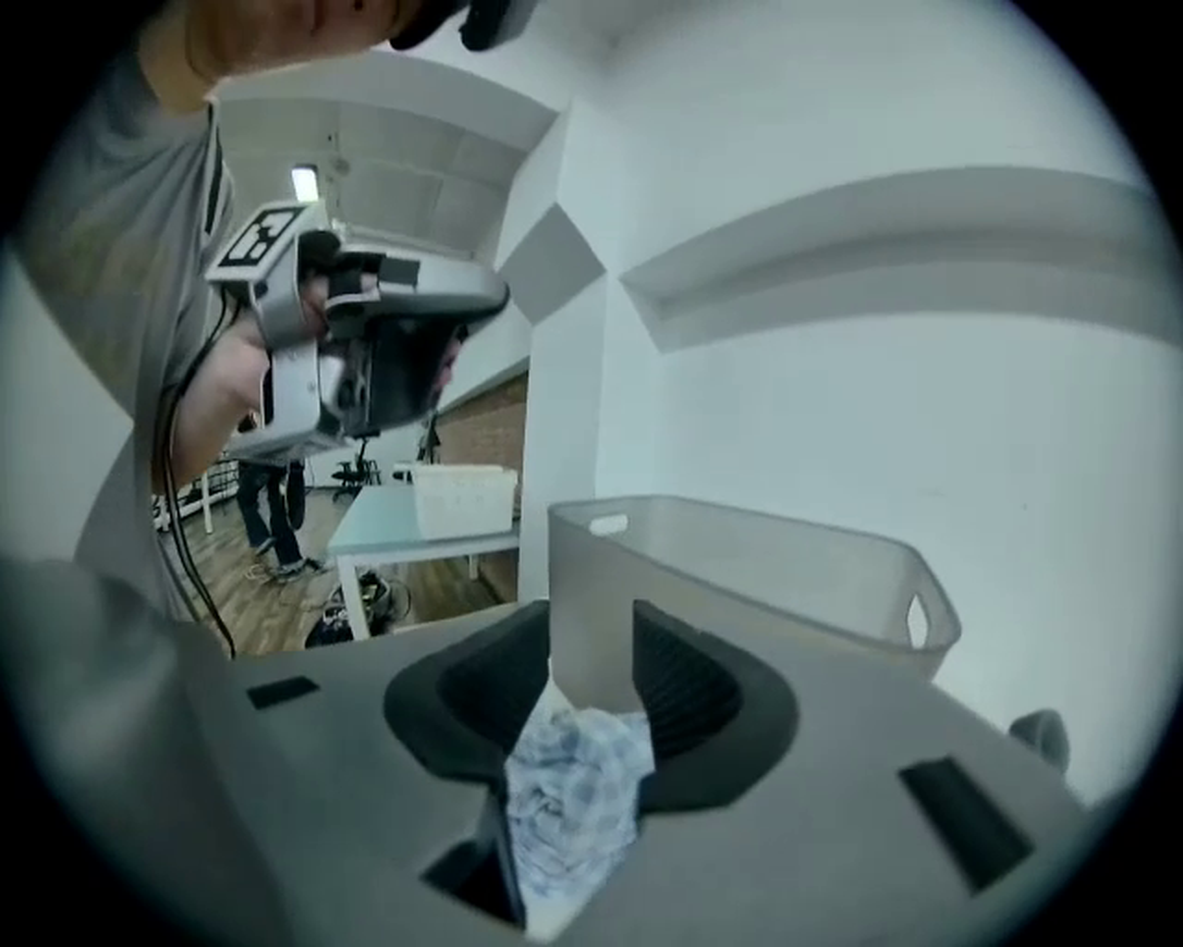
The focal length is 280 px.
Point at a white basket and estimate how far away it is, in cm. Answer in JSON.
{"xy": [457, 498], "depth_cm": 82.9}
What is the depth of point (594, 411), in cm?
60.3
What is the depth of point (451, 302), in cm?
14.0
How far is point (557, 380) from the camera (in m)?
0.73
